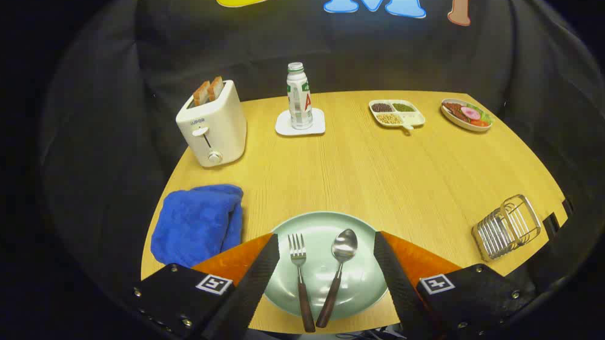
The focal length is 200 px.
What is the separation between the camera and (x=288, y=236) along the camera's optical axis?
0.951 feet

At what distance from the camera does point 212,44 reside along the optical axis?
457 mm

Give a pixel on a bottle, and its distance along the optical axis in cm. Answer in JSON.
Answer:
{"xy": [298, 96], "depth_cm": 44.4}

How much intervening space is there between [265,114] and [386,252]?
0.574 meters

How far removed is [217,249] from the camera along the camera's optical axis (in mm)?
240

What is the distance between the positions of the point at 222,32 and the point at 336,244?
0.719 meters

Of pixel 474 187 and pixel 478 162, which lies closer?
pixel 474 187

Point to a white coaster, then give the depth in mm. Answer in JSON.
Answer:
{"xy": [284, 126], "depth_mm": 519}

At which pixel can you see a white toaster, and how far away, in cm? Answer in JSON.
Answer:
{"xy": [212, 124], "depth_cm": 34.6}

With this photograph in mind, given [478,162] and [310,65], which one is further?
[310,65]

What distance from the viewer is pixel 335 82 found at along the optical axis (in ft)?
2.089

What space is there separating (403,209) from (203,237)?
333mm

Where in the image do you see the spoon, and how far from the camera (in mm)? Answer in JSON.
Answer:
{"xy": [340, 269], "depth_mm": 247}

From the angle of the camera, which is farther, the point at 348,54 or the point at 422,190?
the point at 348,54

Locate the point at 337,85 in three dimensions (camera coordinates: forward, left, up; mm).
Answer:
(648, -119, 356)

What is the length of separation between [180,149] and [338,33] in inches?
33.00

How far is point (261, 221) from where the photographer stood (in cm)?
32.5

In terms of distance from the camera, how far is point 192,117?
321mm

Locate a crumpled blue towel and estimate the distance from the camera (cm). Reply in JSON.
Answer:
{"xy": [198, 224], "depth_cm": 25.4}

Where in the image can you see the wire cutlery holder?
[506, 227]

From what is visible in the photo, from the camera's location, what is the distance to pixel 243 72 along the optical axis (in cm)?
56.8

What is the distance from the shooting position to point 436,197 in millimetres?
315

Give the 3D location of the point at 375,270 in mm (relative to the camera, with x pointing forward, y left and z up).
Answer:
(237, -99, -174)
